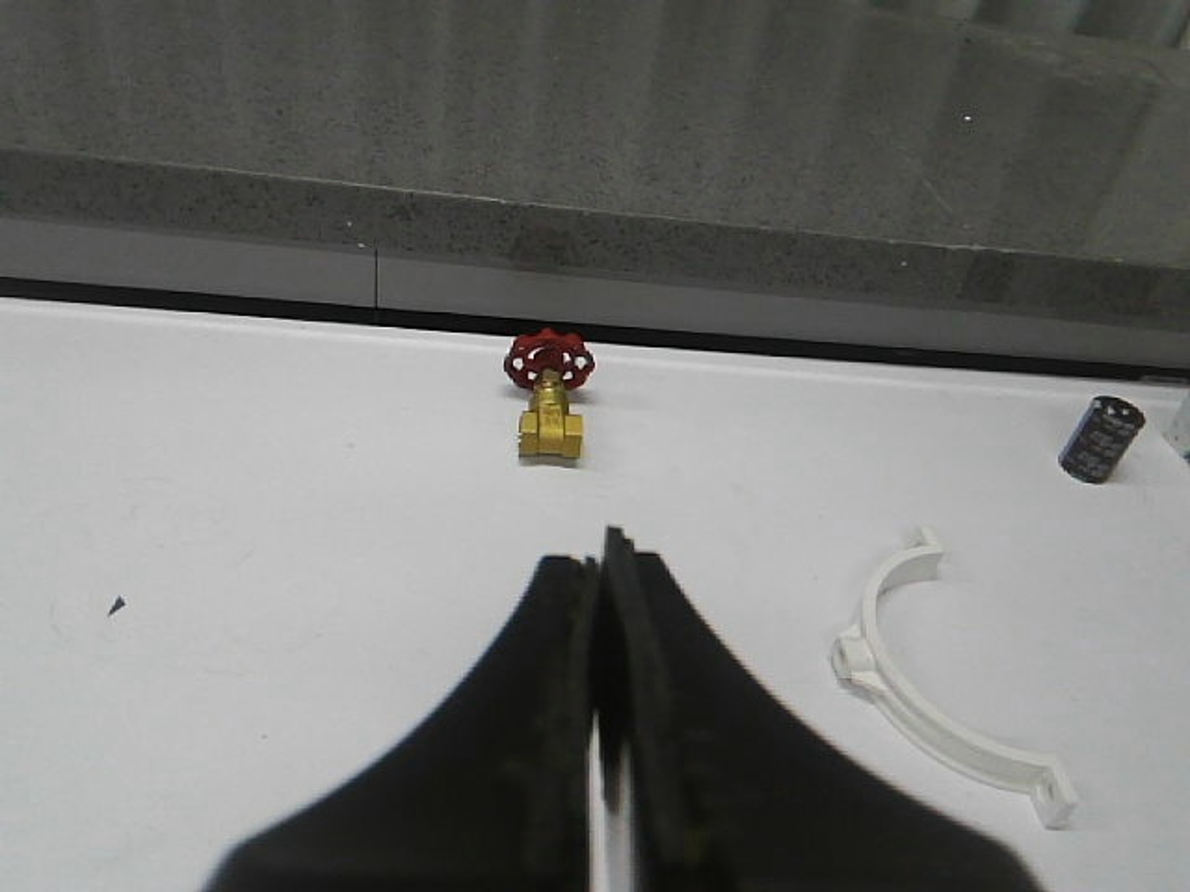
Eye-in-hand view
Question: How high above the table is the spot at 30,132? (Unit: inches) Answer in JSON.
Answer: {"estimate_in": 3.9}

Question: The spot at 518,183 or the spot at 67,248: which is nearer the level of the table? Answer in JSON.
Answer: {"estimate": "spot at 67,248"}

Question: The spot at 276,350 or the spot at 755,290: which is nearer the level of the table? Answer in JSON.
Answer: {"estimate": "spot at 276,350"}

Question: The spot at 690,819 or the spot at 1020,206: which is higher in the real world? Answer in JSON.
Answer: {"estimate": "spot at 690,819"}

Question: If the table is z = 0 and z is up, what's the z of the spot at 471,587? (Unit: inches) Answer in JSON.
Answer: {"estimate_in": 0.0}

